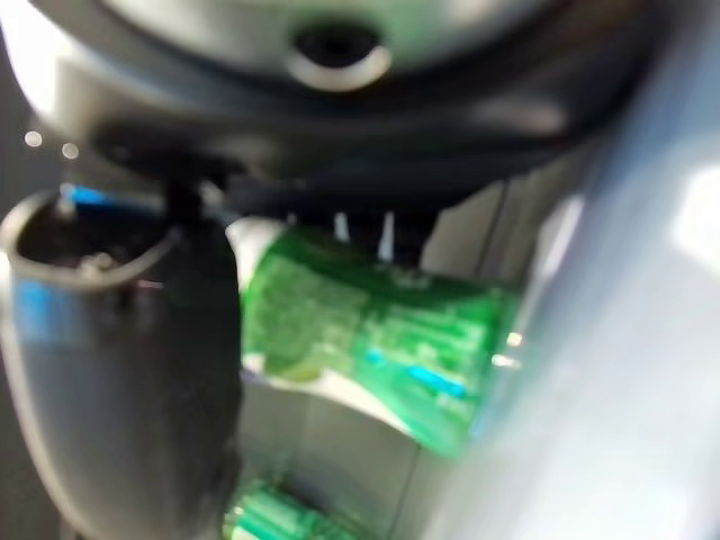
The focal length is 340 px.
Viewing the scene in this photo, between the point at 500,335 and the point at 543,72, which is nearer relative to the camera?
the point at 543,72

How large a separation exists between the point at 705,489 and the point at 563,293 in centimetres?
5.3

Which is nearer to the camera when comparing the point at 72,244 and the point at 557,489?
the point at 72,244

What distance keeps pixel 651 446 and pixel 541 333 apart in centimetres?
5.0

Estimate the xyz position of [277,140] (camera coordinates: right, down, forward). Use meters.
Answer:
(-0.013, -0.022, 0.053)

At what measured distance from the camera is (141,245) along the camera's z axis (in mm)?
60

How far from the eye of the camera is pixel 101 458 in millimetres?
68

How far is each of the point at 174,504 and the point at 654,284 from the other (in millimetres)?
121

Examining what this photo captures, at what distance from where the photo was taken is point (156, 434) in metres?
0.068

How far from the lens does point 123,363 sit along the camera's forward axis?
6.1cm

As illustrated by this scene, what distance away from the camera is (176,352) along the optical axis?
0.065 metres

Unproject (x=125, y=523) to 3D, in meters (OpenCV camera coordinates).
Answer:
(-0.052, 0.054, 0.075)

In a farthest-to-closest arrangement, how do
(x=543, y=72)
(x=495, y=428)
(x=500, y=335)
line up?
1. (x=495, y=428)
2. (x=500, y=335)
3. (x=543, y=72)

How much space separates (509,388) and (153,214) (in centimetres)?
11.3

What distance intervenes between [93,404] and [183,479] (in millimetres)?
27

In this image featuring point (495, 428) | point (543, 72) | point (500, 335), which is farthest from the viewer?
point (495, 428)

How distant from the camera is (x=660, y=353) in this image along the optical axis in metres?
0.105

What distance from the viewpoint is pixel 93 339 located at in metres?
0.058

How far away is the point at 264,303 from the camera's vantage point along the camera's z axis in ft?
0.320

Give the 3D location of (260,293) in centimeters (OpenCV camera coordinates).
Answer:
(-2.8, 0.3, 9.7)

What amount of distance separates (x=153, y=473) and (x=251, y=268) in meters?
0.052

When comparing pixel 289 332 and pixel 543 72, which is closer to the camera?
pixel 543 72

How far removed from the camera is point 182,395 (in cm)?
6.9
